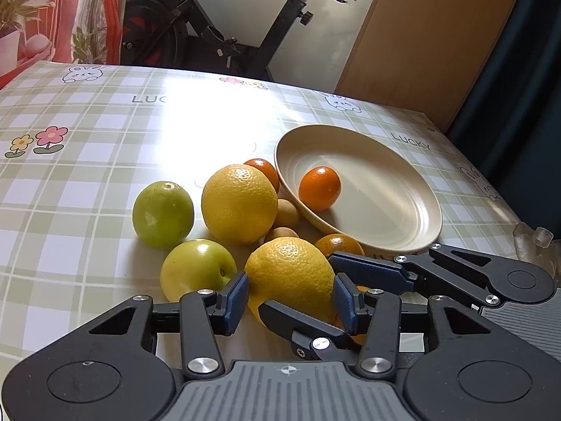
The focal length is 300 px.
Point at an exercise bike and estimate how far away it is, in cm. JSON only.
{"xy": [156, 38], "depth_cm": 92.4}
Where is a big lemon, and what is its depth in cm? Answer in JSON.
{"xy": [239, 200], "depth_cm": 19.0}
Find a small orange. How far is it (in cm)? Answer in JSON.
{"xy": [320, 186], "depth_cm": 25.0}
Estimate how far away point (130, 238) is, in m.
0.19
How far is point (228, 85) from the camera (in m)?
0.42
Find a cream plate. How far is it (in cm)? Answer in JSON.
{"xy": [385, 207], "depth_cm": 30.5}
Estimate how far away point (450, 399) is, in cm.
4.4
